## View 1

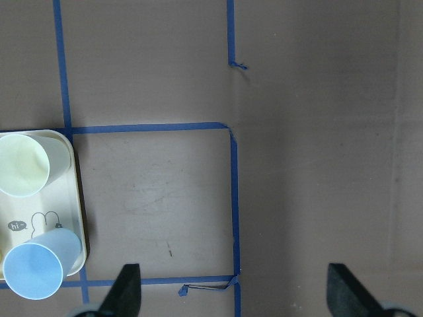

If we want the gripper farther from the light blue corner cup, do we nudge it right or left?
Right
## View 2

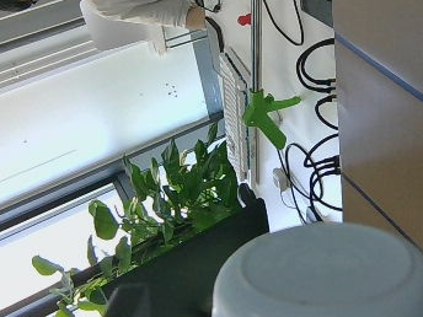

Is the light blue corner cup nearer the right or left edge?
Right
